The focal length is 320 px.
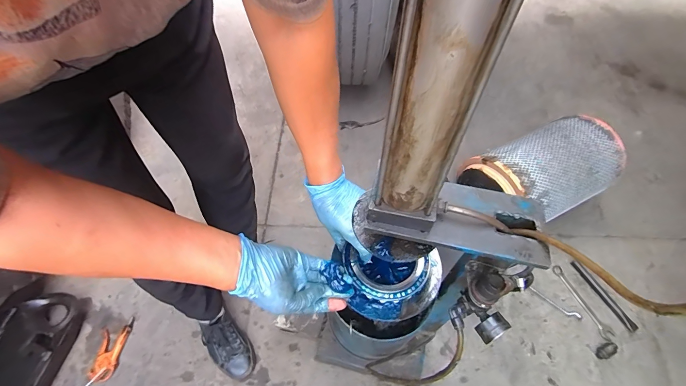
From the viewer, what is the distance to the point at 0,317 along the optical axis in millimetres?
848

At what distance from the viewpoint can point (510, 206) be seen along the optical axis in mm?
390

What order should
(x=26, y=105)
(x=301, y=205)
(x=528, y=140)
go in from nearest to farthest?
(x=26, y=105) < (x=528, y=140) < (x=301, y=205)

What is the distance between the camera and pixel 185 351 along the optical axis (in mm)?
877

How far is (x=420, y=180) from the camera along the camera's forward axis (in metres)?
0.306

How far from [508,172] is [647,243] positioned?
20.78 inches

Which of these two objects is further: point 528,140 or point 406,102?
point 528,140

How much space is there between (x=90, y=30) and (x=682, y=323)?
1.488 meters

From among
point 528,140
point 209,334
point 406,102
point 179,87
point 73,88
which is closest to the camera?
point 406,102

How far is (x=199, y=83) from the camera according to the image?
0.562m

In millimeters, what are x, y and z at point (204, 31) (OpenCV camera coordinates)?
(-210, -244, 488)

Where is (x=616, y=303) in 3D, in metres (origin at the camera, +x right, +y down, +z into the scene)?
(0.794, 0.322, 0.941)

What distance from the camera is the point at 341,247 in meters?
0.537

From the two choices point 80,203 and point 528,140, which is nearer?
point 80,203

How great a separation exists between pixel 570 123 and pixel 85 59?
119.2cm

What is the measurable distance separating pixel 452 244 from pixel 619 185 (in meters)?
1.198

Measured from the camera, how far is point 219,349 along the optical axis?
0.835m

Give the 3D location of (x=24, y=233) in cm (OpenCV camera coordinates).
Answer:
(-24.2, 3.1, 24.7)

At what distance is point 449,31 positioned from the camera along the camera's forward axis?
18.9cm

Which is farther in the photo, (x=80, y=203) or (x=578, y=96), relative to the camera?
(x=578, y=96)

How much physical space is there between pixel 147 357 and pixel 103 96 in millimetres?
723

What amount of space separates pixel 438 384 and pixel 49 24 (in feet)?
3.198

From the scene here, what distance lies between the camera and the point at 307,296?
0.427 meters
